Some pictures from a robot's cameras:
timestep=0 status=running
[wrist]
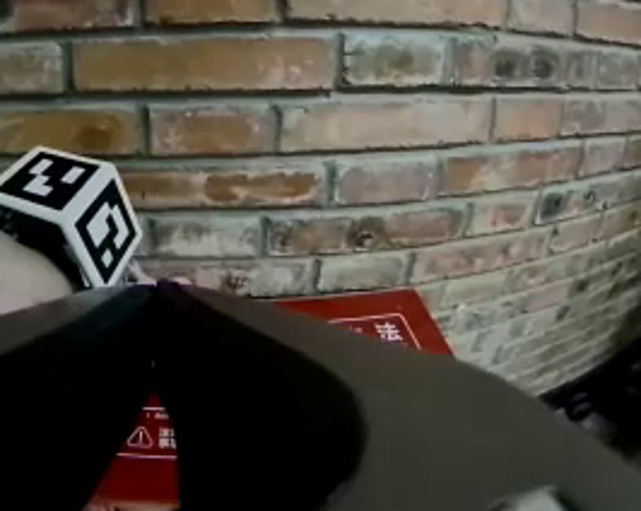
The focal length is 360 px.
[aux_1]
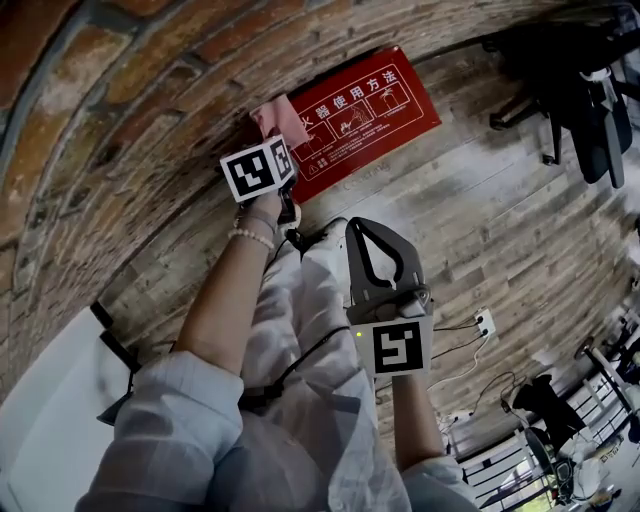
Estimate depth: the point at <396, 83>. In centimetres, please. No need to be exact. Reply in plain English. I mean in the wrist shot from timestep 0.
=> About 34cm from the camera.
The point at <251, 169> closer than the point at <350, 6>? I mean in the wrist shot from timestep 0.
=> No.
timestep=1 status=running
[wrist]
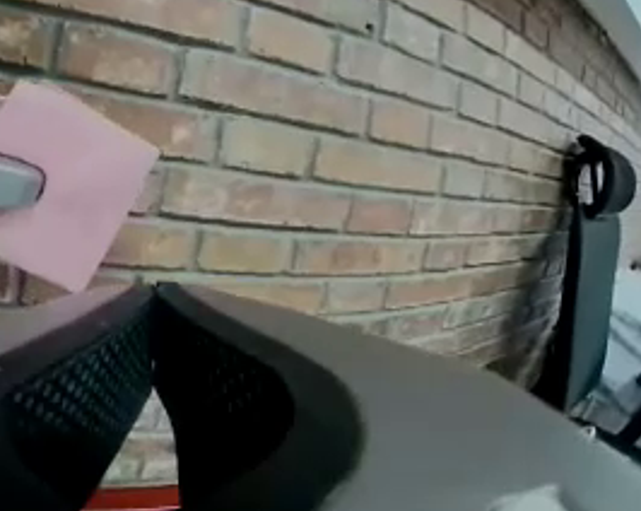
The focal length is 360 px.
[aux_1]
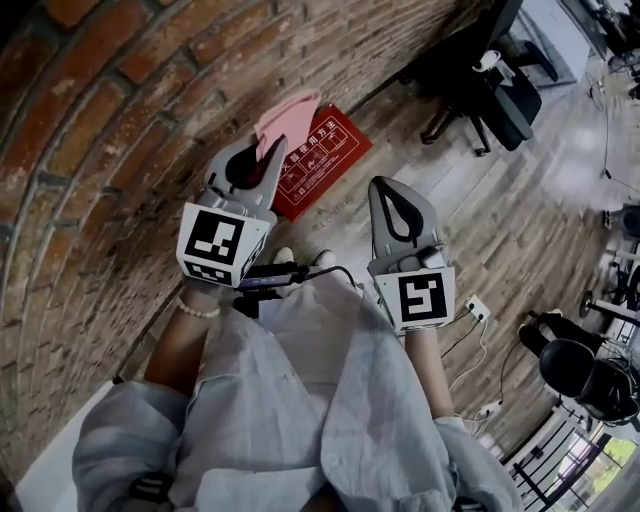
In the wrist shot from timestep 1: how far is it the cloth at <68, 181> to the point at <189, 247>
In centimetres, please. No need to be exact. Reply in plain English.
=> approx 21cm
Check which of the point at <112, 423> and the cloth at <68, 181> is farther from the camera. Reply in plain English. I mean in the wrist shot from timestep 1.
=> I'd go with the cloth at <68, 181>.
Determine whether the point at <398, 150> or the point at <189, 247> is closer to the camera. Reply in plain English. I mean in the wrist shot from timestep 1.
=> I'd say the point at <189, 247>.
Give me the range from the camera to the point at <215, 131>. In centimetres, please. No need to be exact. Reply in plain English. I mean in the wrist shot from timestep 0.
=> I'd estimate 31cm.
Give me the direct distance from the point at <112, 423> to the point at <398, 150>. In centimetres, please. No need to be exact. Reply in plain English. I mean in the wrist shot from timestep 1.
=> About 48cm.
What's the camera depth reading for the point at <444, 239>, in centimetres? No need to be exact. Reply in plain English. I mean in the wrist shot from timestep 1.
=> Maybe 64cm.
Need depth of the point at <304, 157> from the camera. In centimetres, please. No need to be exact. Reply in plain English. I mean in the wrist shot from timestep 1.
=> It's roughly 42cm from the lens.
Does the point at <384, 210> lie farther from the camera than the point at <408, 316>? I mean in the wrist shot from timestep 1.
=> No.
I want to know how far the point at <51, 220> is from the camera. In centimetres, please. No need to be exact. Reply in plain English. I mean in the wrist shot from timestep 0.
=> It's roughly 16cm from the lens.
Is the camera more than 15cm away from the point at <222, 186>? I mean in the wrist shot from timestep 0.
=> Yes.
